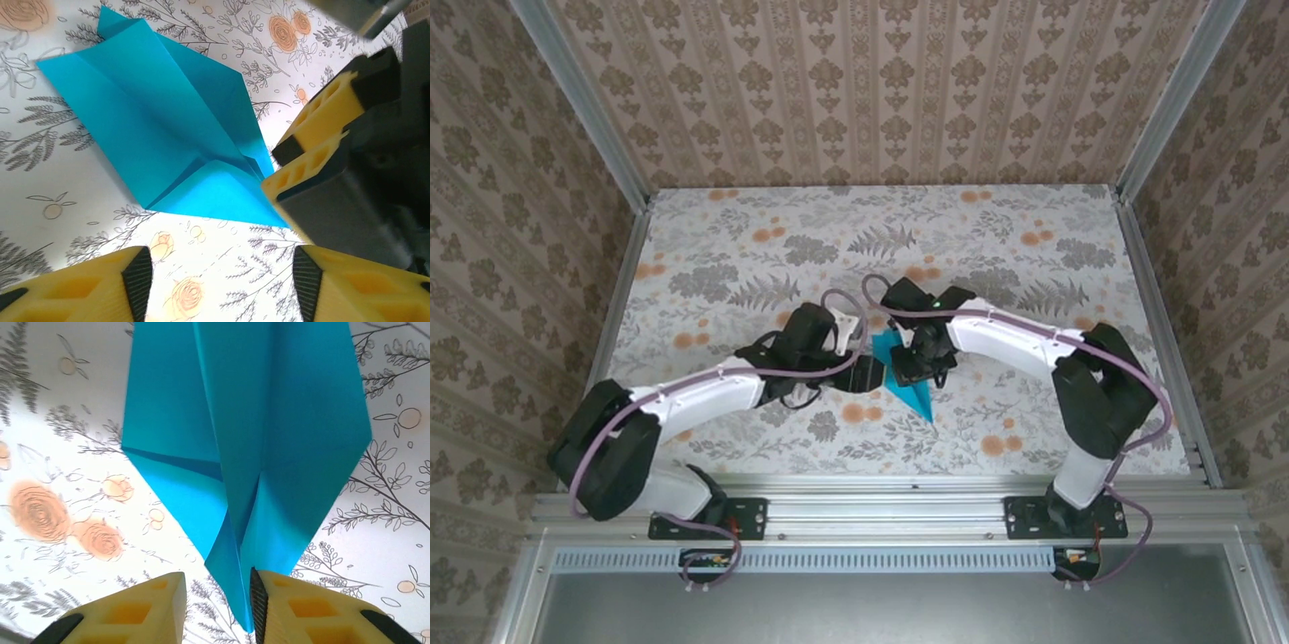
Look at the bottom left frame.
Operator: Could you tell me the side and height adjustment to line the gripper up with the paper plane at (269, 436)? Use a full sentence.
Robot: Lining the jaws up with the paper plane at (269, 436) requires a translation of 0.020 m right and 0.044 m up.
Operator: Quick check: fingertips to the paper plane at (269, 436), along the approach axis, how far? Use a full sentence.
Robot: Along the tool axis, the paper plane at (269, 436) sits beyond the tool tip by 0.035 m.
